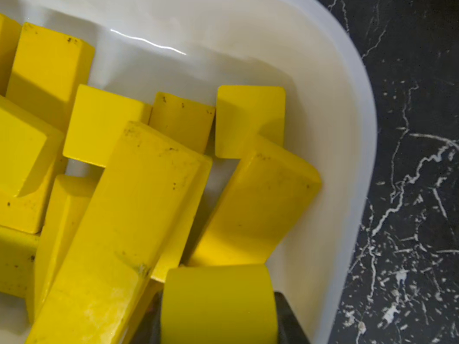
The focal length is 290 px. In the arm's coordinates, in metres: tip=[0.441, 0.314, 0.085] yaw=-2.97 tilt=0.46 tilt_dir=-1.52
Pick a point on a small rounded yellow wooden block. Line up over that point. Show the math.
Small rounded yellow wooden block: pixel (217, 338)
Spot straight below the gripper: (225, 308)
Error right in the picture ≈ -0.003 m
Error up in the picture ≈ 0.001 m
Picture right, in the arm's axes = (cos(yaw), sin(yaw)) = (cos(-2.97), sin(-2.97)) = (-0.985, -0.171)
Picture up, in the arm's axes = (-sin(yaw), cos(yaw)) = (0.171, -0.985)
Move = error right · picture right + error up · picture up = -0.003 · (-0.985, -0.171) + 0.001 · (0.171, -0.985) = (0.003, 0.000) m
Goal = tip + move = (0.441, 0.314) + (0.003, 0.000) = (0.444, 0.314) m
Length of the move = √(0.003² + 0.000²) = 0.003 m
Lined up already (within 0.02 m)? 0.003 < 0.02, so yes
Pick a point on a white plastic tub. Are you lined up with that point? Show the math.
White plastic tub: pixel (337, 93)
Spot straight below the gripper: (225, 308)
Error right in the picture ≈ 0.039 m
Error up in the picture ≈ 0.067 m
Picture right, in the arm's axes = (cos(yaw), sin(yaw)) = (cos(-2.97), sin(-2.97)) = (-0.985, -0.171)
Picture up, in the arm's axes = (-sin(yaw), cos(yaw)) = (0.171, -0.985)
Move = error right · picture right + error up · picture up = 0.039 · (-0.985, -0.171) + 0.067 · (0.171, -0.985) = (-0.027, -0.073) m
Goal = tip + move = (0.441, 0.314) + (-0.027, -0.073) = (0.414, 0.241) m
Length of the move = √((-0.027)² + (-0.073)²) = 0.078 m
Lined up (within 0.02 m)? 0.078 ≥ 0.02, so no
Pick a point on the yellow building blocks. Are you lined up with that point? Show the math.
Yellow building blocks: pixel (134, 202)
Spot straight below the gripper: (225, 308)
Error right in the picture ≈ -0.032 m
Error up in the picture ≈ 0.030 m
Picture right, in the arm's axes = (cos(yaw), sin(yaw)) = (cos(-2.97), sin(-2.97)) = (-0.985, -0.171)
Picture up, in the arm's axes = (-sin(yaw), cos(yaw)) = (0.171, -0.985)
Move = error right · picture right + error up · picture up = -0.032 · (-0.985, -0.171) + 0.030 · (0.171, -0.985) = (0.037, -0.024) m
Goal = tip + move = (0.441, 0.314) + (0.037, -0.024) = (0.478, 0.290) m
Length of the move = √(0.037² + (-0.024)²) = 0.044 m
Lined up (within 0.02 m)? 0.044 ≥ 0.02, so no
